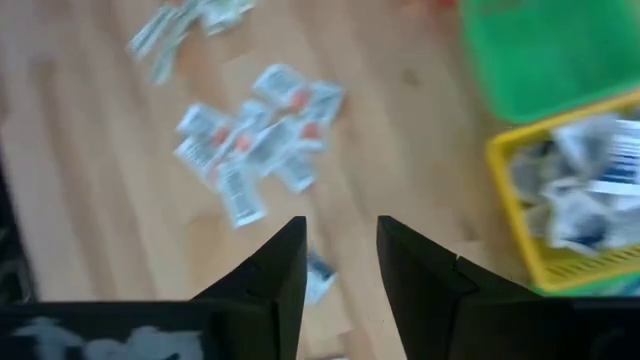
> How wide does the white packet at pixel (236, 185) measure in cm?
3.5 centimetres
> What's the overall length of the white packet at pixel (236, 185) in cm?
6.4 centimetres
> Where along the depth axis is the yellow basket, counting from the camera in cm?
26.6 centimetres
